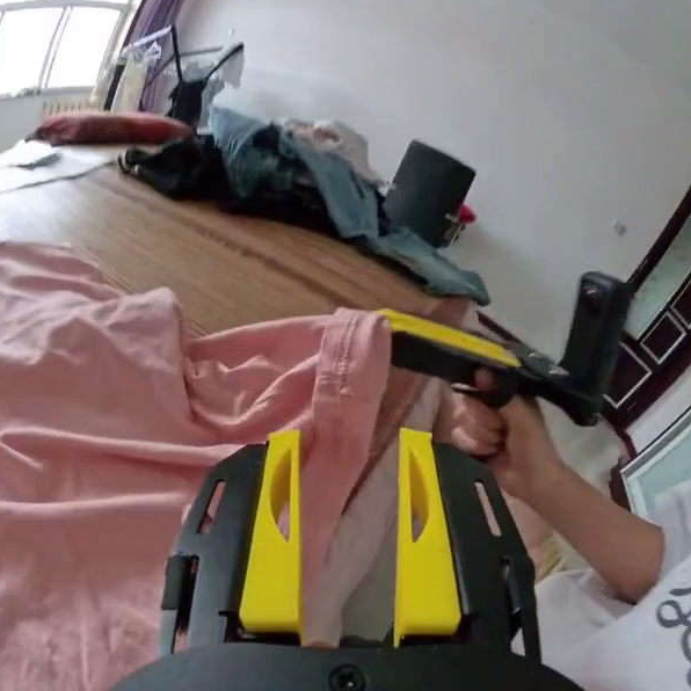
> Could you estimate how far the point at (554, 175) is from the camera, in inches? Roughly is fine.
113 inches
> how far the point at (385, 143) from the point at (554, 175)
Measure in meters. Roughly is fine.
1.79 meters
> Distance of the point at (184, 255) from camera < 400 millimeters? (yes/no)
no
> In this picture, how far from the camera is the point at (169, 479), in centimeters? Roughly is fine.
27 centimeters
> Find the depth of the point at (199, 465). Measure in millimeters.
294 millimeters
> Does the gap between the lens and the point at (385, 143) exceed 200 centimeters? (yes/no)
yes
